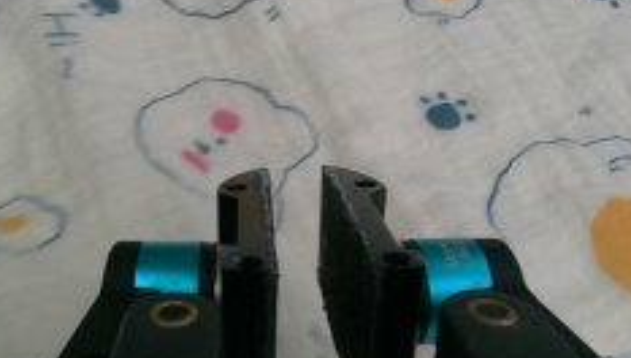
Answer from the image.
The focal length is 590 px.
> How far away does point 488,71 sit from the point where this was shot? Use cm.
19.5
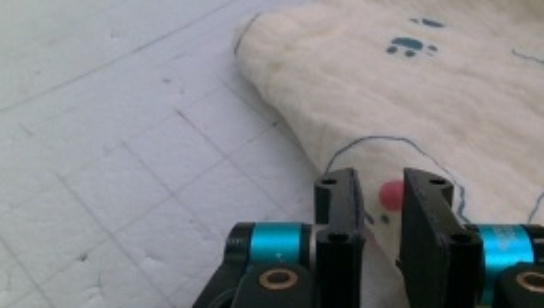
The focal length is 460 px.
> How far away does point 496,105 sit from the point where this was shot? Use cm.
15.6
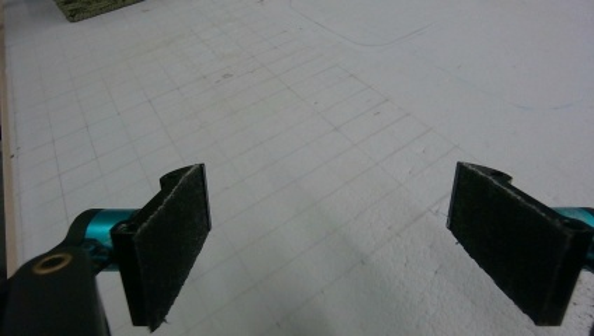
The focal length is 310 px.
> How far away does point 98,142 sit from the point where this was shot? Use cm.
21.5
